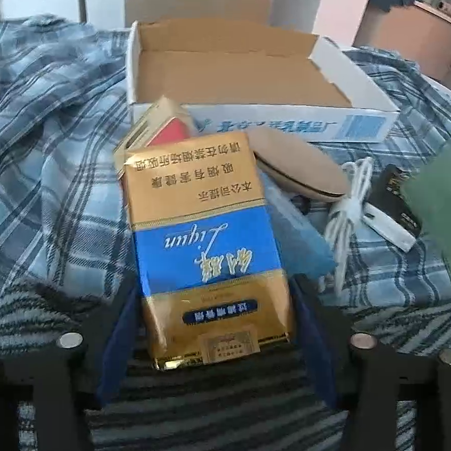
How wide is the gold-and-blue pack at (209,265), so I know how far to open the claw? -> 5.0cm
how far away is the cardboard box at (237,74) from the camera in this shot -> 32.5cm
